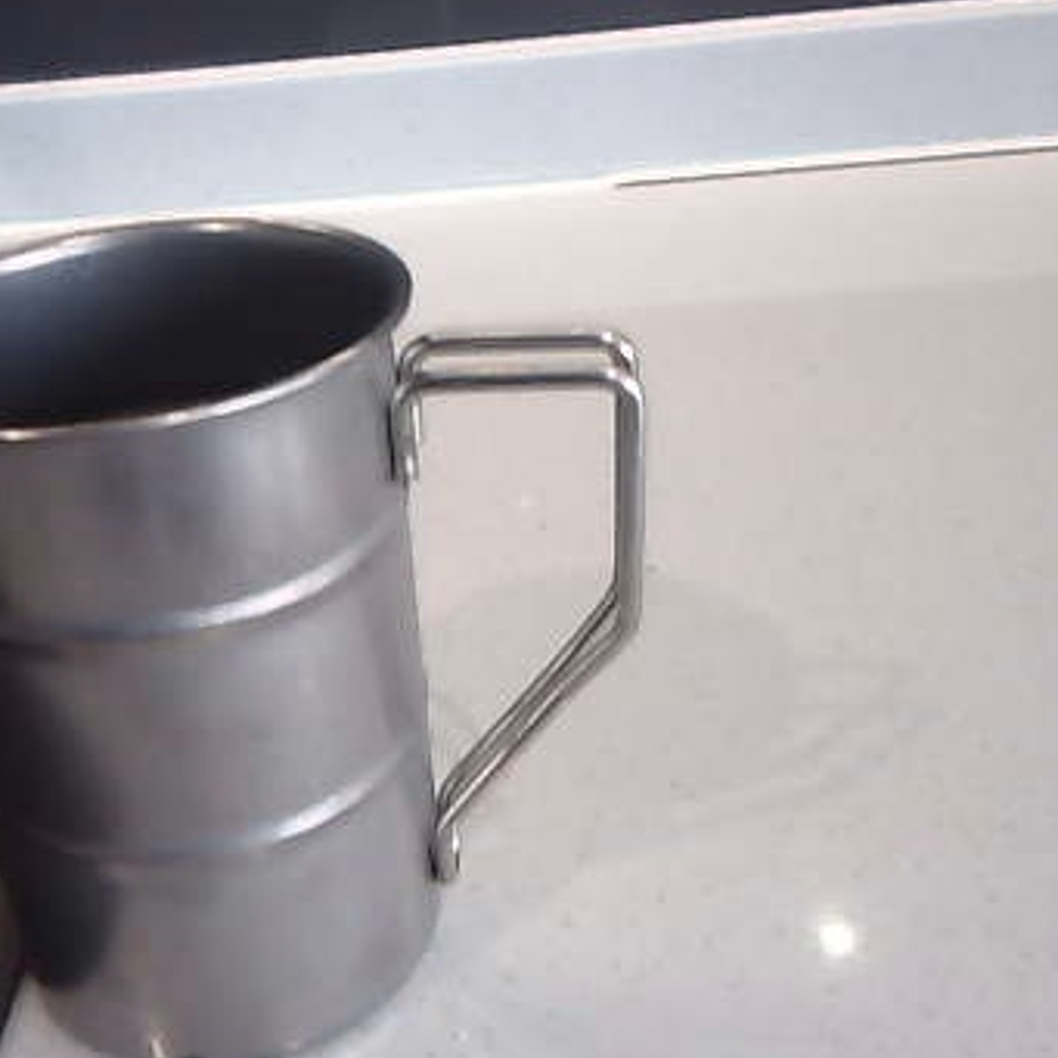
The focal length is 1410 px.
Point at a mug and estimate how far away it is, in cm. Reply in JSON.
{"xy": [144, 432], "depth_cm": 15.5}
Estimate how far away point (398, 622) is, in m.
0.195
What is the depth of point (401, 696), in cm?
20.0
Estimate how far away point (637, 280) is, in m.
0.476
